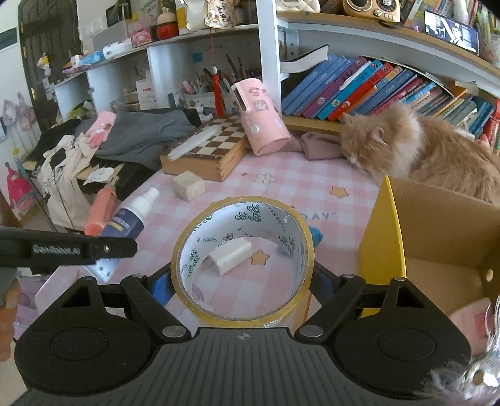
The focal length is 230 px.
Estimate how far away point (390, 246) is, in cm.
16.4
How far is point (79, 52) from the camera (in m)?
0.91
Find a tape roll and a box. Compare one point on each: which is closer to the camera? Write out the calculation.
Tape roll: pixel (228, 219), depth ≈ 13.7 cm
Box: pixel (436, 237), depth ≈ 22.4 cm
Compare the depths: 13.7 < 22.4
Answer: tape roll
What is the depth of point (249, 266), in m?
0.29
